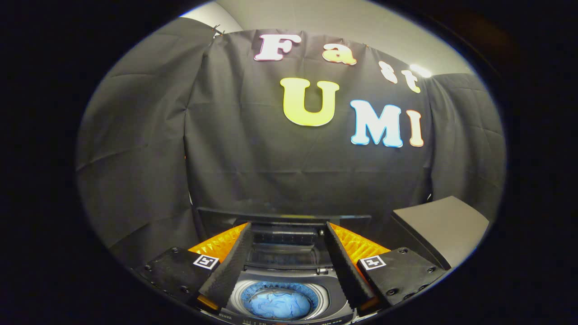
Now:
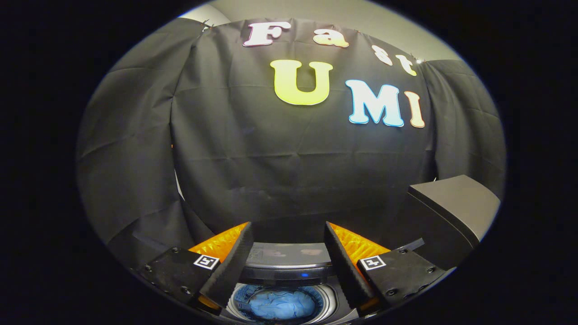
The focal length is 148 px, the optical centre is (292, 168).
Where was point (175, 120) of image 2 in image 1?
[189, 133]
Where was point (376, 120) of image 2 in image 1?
[377, 141]
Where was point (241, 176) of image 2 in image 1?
[249, 189]
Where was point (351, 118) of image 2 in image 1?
[353, 139]
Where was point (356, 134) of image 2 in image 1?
[357, 155]
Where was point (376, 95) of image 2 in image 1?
[379, 116]
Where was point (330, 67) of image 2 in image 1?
[337, 87]
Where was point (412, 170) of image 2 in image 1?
[408, 187]
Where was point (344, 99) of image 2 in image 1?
[348, 120]
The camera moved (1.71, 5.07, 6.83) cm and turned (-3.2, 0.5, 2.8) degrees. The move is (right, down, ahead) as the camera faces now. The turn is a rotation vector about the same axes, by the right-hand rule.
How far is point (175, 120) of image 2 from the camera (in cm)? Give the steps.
Same point in image 1: (189, 133)
Lens distortion: too large to triangulate
Depth ~ 45.2 cm
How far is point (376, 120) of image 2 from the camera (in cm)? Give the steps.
Same point in image 1: (377, 141)
Lens distortion: too large to triangulate
Depth ~ 68.1 cm
